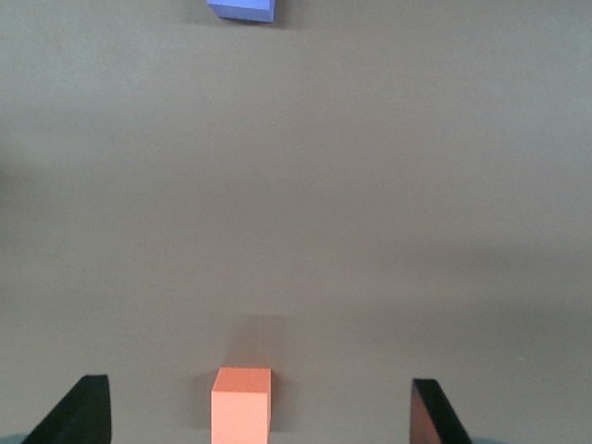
Which side of the orange block at x=241, y=394 is its near side to the gripper, right or left, as the camera sees it?
Right.

Would you disagree or agree with calling it a mistake to say the orange block at x=241, y=394 is left of the gripper from the camera's view?
Disagree.

